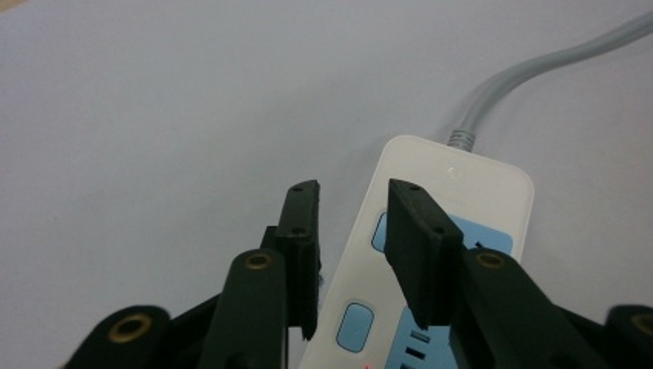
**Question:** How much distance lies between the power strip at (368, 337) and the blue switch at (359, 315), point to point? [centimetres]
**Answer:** About 0.9cm.

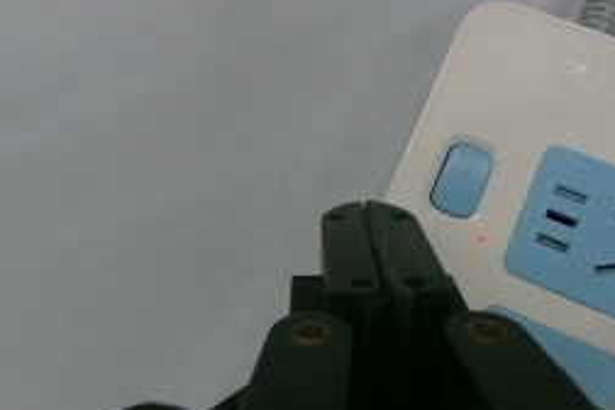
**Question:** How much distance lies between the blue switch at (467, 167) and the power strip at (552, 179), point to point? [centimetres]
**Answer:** About 2.0cm.

